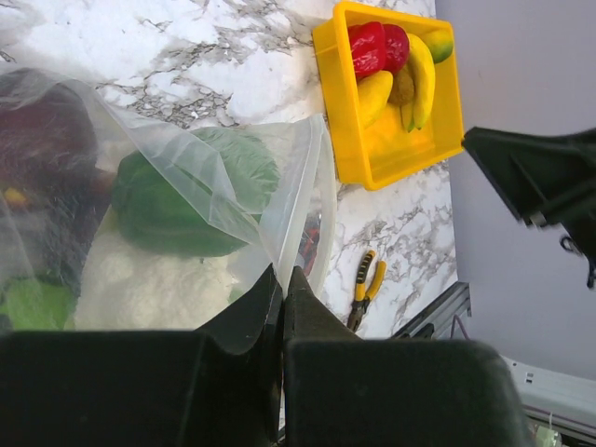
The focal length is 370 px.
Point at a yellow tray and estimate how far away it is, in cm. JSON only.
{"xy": [377, 155], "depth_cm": 62.3}
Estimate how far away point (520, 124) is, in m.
0.76
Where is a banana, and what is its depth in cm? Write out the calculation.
Location: (421, 58)
Opposite edges: (419, 37), (426, 119)
Span in the image = sqrt((426 - 419)**2 + (119 - 37)**2) = 82 px
Actual span ~ 13.2 cm
Distance from the camera = focal length * actual span / span in the image = 370 * 13.2 / 82 = 59.6 cm
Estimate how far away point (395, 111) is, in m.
0.66
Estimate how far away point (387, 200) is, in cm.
65.3
